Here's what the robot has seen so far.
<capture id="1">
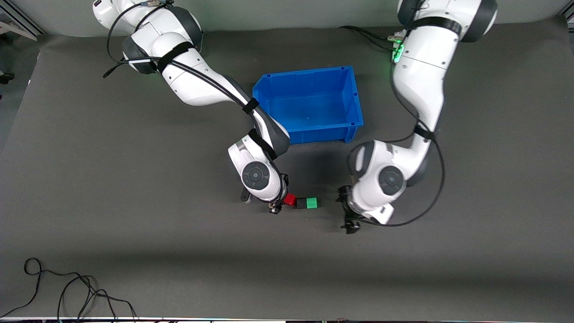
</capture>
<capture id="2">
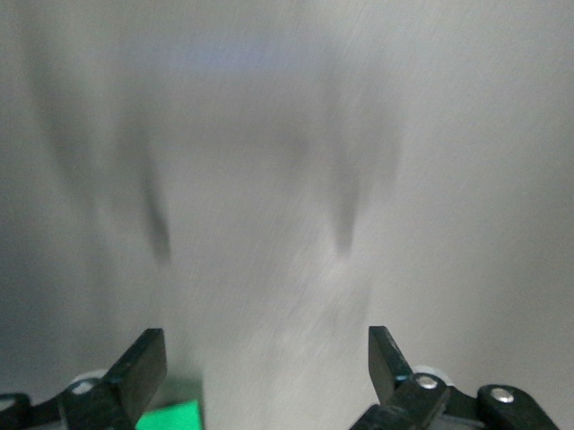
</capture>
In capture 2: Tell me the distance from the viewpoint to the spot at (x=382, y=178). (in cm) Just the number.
16.7
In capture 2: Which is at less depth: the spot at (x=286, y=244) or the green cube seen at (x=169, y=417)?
spot at (x=286, y=244)
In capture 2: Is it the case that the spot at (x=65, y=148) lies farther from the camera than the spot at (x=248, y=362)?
no
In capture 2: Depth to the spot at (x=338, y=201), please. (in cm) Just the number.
17.1
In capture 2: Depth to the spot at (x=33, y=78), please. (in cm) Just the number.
14.7
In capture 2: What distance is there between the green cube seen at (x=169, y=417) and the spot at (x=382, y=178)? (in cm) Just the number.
19.0
